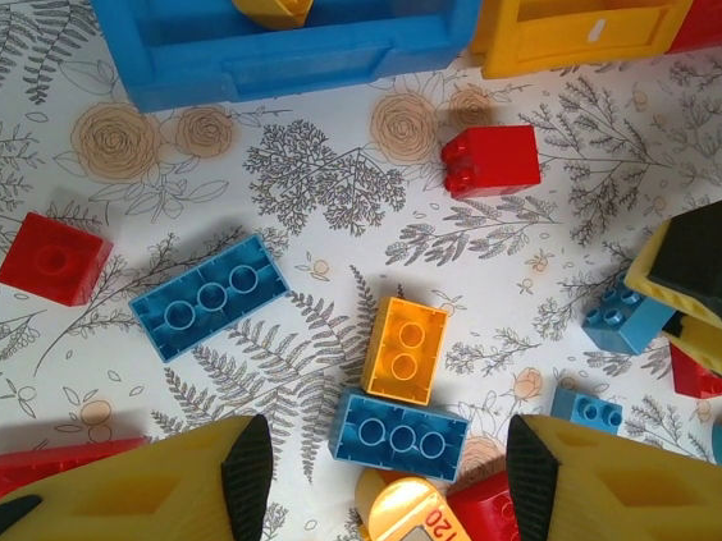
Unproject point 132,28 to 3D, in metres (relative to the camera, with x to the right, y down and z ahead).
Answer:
(-0.082, -0.087, 0.178)

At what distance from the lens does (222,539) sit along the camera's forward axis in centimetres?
7.1

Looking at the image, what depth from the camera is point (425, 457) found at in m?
0.247

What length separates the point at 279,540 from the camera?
0.252 m

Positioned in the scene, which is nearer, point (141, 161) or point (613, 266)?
point (141, 161)

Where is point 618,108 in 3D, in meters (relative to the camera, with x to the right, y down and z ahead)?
(0.164, -0.103, 0.306)

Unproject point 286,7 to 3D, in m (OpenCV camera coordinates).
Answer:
(-0.037, -0.130, 0.243)

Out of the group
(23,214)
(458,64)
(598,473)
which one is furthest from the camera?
(458,64)

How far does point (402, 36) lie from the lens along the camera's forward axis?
0.217 meters

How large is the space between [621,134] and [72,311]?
1.065ft

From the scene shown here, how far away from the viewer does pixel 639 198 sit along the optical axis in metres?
0.306

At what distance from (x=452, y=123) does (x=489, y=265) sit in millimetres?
84

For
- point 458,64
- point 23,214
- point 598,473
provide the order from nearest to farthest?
1. point 598,473
2. point 23,214
3. point 458,64

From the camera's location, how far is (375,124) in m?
0.272

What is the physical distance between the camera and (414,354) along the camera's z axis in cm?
25.3

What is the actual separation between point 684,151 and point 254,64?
27.9 cm

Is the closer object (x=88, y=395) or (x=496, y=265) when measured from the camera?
(x=88, y=395)

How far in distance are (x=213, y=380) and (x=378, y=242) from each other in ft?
0.358

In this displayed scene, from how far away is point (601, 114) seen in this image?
11.91 inches

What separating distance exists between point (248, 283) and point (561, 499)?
0.188m

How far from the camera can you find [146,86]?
0.645 ft

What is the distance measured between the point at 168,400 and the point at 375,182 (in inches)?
5.98

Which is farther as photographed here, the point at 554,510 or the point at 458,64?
the point at 458,64
